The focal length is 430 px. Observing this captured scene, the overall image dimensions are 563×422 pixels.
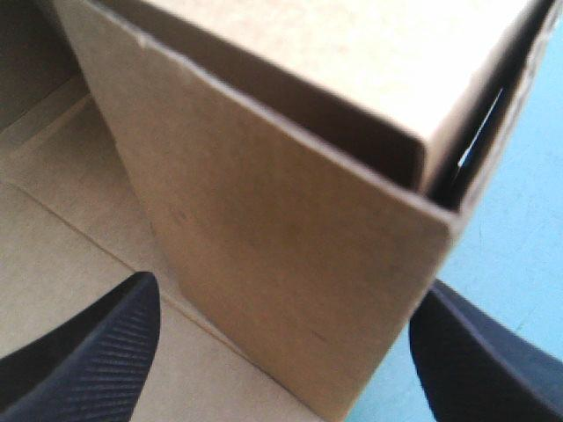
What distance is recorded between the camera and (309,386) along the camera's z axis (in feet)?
0.59

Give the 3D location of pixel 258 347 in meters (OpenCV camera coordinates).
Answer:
(-0.010, 0.069, 0.192)

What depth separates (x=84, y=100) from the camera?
1.058 ft

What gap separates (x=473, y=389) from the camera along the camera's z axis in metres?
0.09

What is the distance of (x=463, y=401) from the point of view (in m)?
0.09

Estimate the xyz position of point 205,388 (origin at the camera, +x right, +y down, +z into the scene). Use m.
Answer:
(-0.037, 0.098, 0.218)

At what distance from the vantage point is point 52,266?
255 millimetres

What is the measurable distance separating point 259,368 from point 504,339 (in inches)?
6.24

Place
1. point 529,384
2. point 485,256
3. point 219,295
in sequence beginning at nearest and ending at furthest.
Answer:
point 529,384
point 219,295
point 485,256

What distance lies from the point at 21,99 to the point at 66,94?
2.9cm

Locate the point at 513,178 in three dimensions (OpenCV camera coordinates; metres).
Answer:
(0.148, -0.008, 0.278)

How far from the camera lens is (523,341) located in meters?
0.09

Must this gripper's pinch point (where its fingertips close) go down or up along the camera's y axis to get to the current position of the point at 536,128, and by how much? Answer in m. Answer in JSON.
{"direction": "up", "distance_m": 0.074}

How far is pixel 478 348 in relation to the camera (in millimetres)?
85

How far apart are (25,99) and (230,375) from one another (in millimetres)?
244

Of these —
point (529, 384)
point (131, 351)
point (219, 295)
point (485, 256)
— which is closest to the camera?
point (529, 384)

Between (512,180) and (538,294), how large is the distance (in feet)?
0.24

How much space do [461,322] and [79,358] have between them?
7.6 centimetres

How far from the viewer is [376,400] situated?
8.43 inches

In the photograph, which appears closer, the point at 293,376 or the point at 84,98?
the point at 293,376

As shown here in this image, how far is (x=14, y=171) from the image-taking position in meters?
0.29

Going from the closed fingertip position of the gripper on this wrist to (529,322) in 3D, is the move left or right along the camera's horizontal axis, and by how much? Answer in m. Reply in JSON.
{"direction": "right", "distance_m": 0.130}

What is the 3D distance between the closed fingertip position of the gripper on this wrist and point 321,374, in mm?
49

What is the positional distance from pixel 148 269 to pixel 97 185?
0.07 m

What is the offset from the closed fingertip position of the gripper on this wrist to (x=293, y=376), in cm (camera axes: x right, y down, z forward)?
(0.4, 4.7, 6.3)

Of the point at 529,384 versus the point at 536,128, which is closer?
the point at 529,384

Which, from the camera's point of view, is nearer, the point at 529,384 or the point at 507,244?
the point at 529,384
